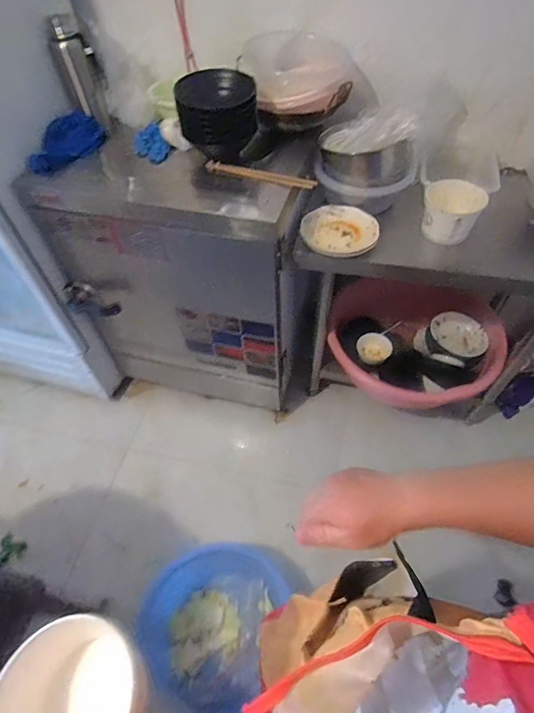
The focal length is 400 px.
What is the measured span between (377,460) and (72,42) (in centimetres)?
153.5

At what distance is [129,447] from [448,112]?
1518 mm

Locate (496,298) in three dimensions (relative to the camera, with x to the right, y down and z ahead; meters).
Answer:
(0.764, -0.194, 1.322)

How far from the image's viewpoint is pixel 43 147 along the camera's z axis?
1003 millimetres

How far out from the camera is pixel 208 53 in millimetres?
1104

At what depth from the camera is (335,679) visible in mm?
278

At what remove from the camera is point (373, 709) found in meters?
0.246

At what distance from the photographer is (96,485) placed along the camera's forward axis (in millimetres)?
1502

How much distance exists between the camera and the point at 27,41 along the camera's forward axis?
90.3 centimetres

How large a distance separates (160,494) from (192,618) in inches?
17.14

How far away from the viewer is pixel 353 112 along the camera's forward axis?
1.034m

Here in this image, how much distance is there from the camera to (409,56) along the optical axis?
41.92 inches

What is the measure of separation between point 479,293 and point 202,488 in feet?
3.870

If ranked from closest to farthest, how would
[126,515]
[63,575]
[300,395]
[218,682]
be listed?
[218,682] < [63,575] < [126,515] < [300,395]

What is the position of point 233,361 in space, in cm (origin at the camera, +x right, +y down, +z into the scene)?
(-11.1, 1.8, 131.8)

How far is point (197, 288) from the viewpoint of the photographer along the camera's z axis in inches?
43.50

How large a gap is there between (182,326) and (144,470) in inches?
24.71

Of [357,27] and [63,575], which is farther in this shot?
[63,575]

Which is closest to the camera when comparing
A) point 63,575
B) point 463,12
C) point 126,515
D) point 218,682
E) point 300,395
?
point 463,12

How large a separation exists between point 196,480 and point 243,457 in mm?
198

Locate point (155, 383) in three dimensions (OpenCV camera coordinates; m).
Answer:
(-0.474, 0.115, 1.684)

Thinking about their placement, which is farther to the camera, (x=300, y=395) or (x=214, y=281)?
(x=300, y=395)

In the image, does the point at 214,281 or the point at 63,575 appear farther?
the point at 63,575
